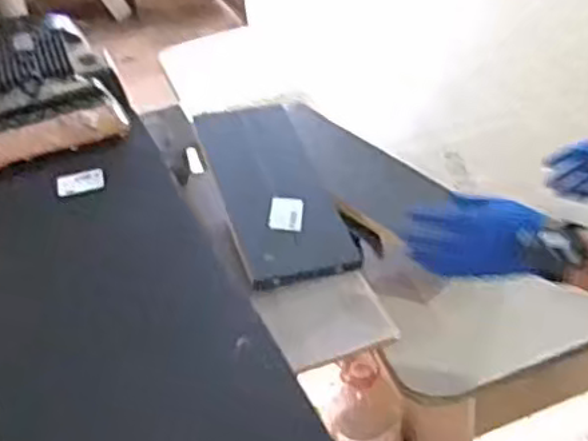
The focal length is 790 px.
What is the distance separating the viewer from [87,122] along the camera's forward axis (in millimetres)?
1224

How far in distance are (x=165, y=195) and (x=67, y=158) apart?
17.9 cm

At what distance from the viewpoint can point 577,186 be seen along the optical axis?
1180 millimetres

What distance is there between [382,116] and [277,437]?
1.021m

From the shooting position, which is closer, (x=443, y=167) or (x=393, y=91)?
(x=443, y=167)

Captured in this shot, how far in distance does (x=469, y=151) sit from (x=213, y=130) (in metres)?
0.495

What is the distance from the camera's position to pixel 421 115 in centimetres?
168.4

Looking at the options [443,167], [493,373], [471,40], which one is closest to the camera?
[493,373]

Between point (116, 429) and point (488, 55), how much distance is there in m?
1.530

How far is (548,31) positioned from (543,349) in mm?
1250

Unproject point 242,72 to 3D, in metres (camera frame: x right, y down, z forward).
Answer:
(-0.121, -0.352, 1.918)

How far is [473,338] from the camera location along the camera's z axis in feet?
3.450

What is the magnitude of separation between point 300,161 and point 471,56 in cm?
102.1

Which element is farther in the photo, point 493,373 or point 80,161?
point 80,161

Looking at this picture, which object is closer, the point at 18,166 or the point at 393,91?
the point at 18,166

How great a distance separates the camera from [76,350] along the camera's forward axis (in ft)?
2.858

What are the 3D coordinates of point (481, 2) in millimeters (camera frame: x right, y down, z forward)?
(603, -702, 2517)

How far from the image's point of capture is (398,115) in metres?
1.692

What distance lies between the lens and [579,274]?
0.886 metres

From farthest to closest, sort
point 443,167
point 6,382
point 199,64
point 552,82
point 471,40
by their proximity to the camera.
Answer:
1. point 471,40
2. point 199,64
3. point 552,82
4. point 443,167
5. point 6,382

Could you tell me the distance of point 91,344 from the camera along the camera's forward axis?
881mm

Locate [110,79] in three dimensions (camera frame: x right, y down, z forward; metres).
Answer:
(-0.353, -0.272, 1.575)

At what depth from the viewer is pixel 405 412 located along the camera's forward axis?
6.331ft
